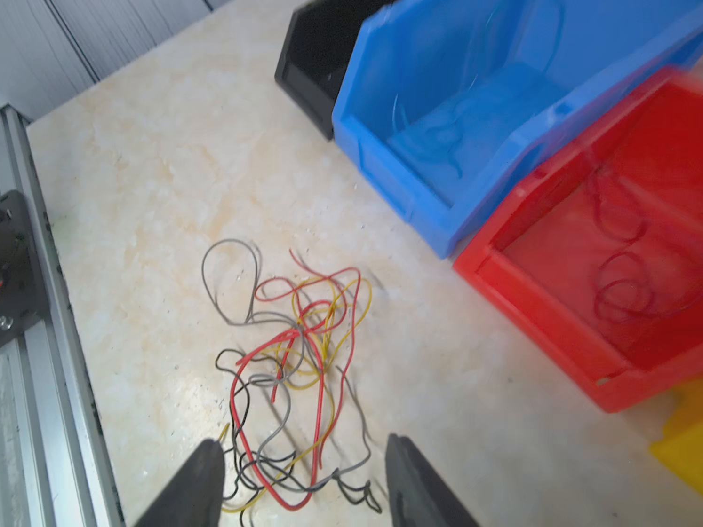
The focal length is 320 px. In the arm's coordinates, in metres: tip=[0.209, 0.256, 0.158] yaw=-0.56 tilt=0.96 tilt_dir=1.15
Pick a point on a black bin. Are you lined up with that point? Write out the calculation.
Black bin: at (326, 24)
Going straight down, the gripper lands at: (347, 444)
Gap right in the image ≈ 0.002 m
Gap up in the image ≈ 0.367 m
Image right, in the arm's axes = (cos(yaw), sin(yaw)) = (cos(-0.56), sin(-0.56)) = (0.847, -0.531)
Image up, in the arm's axes = (-sin(yaw), cos(yaw)) = (0.531, 0.847)
Move = gap right × image right + gap up × image up = 0.002 × (0.847, -0.531) + 0.367 × (0.531, 0.847) = (0.197, 0.310) m
Goal = tip + move = (0.209, 0.256) + (0.197, 0.310) = (0.406, 0.566) m
Distance to move = √(0.197² + 0.310²) = 0.367 m
Lined up (within 0.02 m)? 0.367 ≥ 0.02, so no
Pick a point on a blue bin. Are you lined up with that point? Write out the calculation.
Blue bin: at (505, 55)
Going straight down, the gripper lands at: (347, 444)
Gap right in the image ≈ 0.179 m
Gap up in the image ≈ 0.326 m
Image right, in the arm's axes = (cos(yaw), sin(yaw)) = (cos(-0.56), sin(-0.56)) = (0.847, -0.531)
Image up, in the arm's axes = (-sin(yaw), cos(yaw)) = (0.531, 0.847)
Move = gap right × image right + gap up × image up = 0.179 × (0.847, -0.531) + 0.326 × (0.531, 0.847) = (0.325, 0.181) m
Goal = tip + move = (0.209, 0.256) + (0.325, 0.181) = (0.534, 0.437) m
Distance to move = √(0.325² + 0.181²) = 0.372 m
Lined up (within 0.02 m)? 0.372 ≥ 0.02, so no
